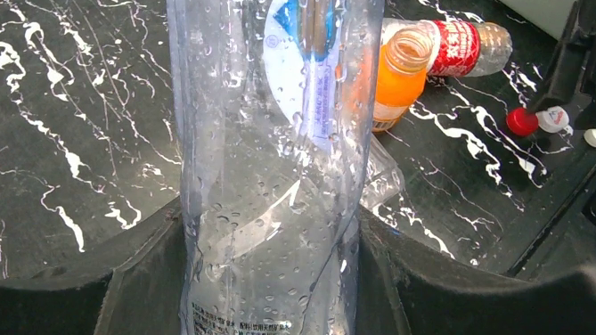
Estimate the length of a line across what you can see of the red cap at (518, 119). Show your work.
Physical span: about 3.4 cm
Endpoints: (508, 114), (535, 130)
Span in the image = sqrt((535 - 508)^2 + (130 - 114)^2) = 31 px
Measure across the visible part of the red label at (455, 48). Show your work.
Physical span: about 5.9 cm
Endpoints: (453, 76), (458, 21)
Span in the image = sqrt((458 - 453)^2 + (76 - 21)^2) = 55 px
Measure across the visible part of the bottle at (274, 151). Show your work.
Physical span: about 5.3 cm
Endpoints: (182, 151), (368, 151)
Span in the image = 368 - 182 = 186 px
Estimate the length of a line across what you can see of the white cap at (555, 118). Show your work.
Physical span: about 3.7 cm
Endpoints: (539, 125), (568, 114)
Span in the image = sqrt((568 - 539)^2 + (125 - 114)^2) = 31 px
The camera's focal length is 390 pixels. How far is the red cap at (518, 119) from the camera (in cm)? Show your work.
Distance = focal length * physical span / span in the image = 390 * 3.4 / 31 = 42.8 cm
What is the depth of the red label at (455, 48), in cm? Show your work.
Distance = focal length * physical span / span in the image = 390 * 5.9 / 55 = 41.8 cm
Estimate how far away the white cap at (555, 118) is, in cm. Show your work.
Distance = focal length * physical span / span in the image = 390 * 3.7 / 31 = 46.5 cm
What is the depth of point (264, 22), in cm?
8.9
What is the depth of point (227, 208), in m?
0.101
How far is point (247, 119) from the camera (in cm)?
9.5
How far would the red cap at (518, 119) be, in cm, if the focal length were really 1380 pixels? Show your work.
Distance = focal length * physical span / span in the image = 1380 * 3.4 / 31 = 151.4 cm
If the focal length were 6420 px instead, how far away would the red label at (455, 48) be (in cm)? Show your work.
Distance = focal length * physical span / span in the image = 6420 * 5.9 / 55 = 688.7 cm
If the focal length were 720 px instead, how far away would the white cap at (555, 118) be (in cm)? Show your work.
Distance = focal length * physical span / span in the image = 720 * 3.7 / 31 = 85.9 cm
